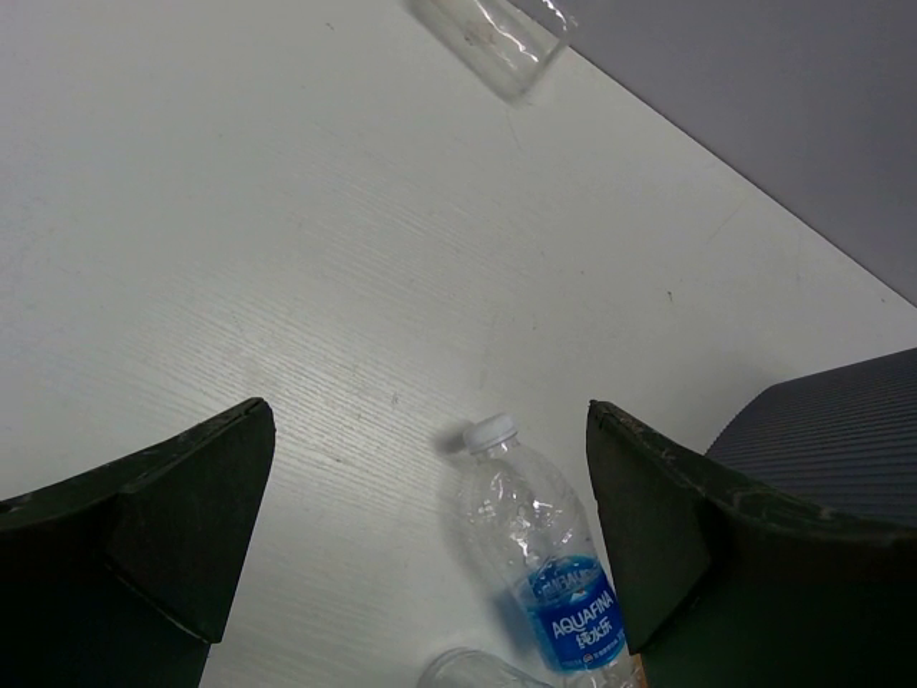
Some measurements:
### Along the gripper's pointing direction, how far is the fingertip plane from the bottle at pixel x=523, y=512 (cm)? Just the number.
6

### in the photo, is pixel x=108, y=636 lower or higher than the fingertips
lower

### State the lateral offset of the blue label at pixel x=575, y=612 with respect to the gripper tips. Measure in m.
right 0.08

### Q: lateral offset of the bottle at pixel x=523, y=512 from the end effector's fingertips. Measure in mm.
right 51

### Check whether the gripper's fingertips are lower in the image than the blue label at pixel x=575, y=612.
no

